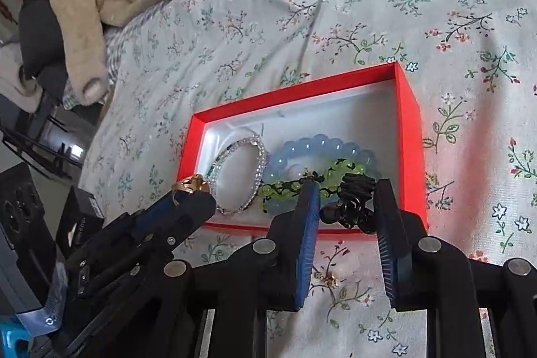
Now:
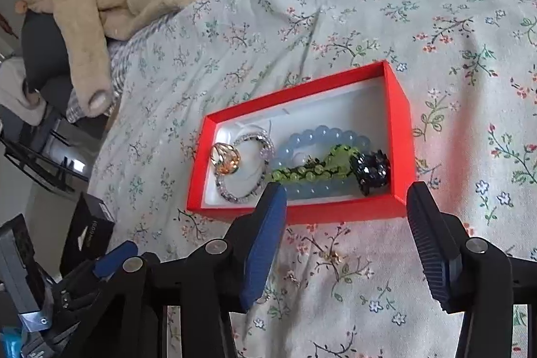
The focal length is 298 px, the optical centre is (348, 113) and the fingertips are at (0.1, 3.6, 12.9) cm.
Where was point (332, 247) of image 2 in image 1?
[328, 267]
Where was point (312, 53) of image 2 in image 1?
[312, 47]
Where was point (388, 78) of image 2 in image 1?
[399, 81]
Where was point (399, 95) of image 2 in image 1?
[409, 100]
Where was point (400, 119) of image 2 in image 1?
[410, 127]
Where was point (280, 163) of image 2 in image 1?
[272, 174]
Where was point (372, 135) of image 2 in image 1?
[378, 149]
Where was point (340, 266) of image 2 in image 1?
[337, 290]
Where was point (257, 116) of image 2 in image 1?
[249, 118]
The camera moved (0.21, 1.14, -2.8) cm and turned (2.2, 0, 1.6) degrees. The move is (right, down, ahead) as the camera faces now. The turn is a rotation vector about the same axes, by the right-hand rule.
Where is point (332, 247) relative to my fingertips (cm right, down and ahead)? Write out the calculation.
In image 1: (328, 267)
Lens distortion: too large to triangulate
Depth ≈ 20.1 cm
Right of the camera ≈ -1.2 cm
Down from the camera ≈ 9.7 cm
Offset = (right, down, depth) − fingertips = (-1.2, 9.7, 20.1) − (0.1, 3.6, 12.9) = (-1.3, 6.1, 7.2) cm
Between the fingers? no
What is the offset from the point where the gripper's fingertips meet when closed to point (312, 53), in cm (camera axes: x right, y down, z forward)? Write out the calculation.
In image 1: (312, 47)
Lens distortion: small
Without the rotation = (312, 47) rotated by (-2.2, 0, -1.6) degrees = (311, 60)
Shift in y = 60 − 53 = 7 px, too small to triangulate
Depth ≈ 31.6 cm
Right of the camera ≈ -3.9 cm
Down from the camera ≈ -6.5 cm
Offset = (right, down, depth) − fingertips = (-3.9, -6.5, 31.6) − (0.1, 3.6, 12.9) = (-4.0, -10.1, 18.7) cm
Between the fingers? no
